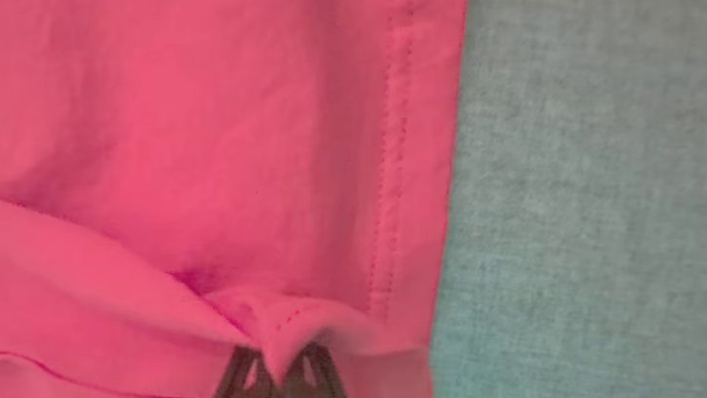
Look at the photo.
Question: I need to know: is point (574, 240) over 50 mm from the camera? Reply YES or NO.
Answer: YES

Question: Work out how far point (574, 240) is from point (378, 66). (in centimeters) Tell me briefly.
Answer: Straight-line distance, point (574, 240) to point (378, 66): 6.5 cm.

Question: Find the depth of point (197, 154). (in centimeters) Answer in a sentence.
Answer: The distance from the camera to point (197, 154) is 12.1 cm.

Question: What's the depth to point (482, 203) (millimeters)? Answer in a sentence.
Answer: Measured from the camera, point (482, 203) is 128 mm away.

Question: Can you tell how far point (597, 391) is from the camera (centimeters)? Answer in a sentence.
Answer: The camera is separated from point (597, 391) by 12.7 cm.

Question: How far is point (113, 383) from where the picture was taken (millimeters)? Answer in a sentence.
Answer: From where the picture was taken, point (113, 383) is about 112 mm away.

